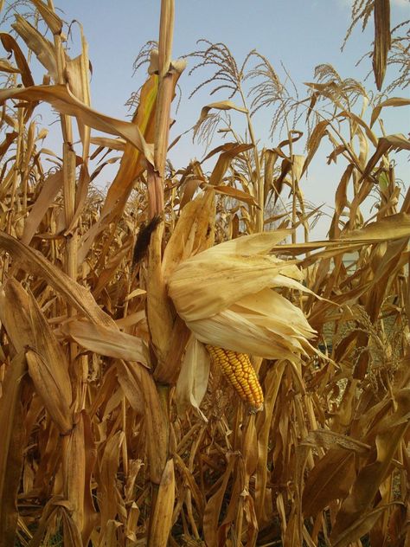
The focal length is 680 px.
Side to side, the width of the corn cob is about 1.5in.
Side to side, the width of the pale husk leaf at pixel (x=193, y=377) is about 1.5in.
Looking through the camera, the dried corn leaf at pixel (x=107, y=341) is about 36.4in away.
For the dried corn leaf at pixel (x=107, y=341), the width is 1.5in.
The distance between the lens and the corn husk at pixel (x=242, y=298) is 35.7in.
